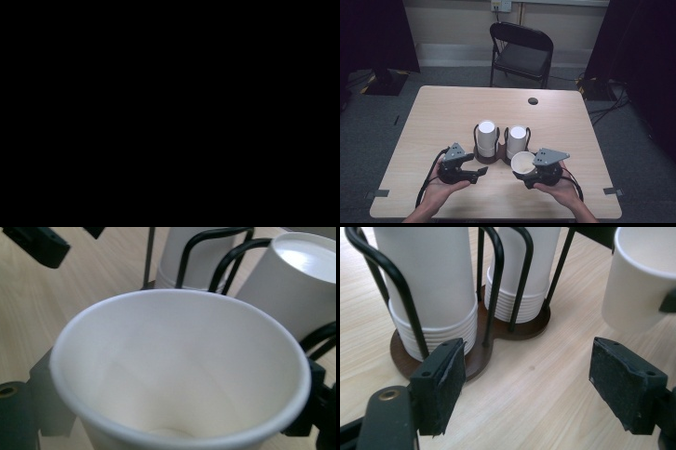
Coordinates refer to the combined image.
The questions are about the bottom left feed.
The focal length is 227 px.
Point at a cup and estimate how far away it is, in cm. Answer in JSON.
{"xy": [180, 370], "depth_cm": 10.1}
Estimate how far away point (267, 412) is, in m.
0.068
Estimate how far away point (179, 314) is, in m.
0.093
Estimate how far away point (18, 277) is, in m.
0.311
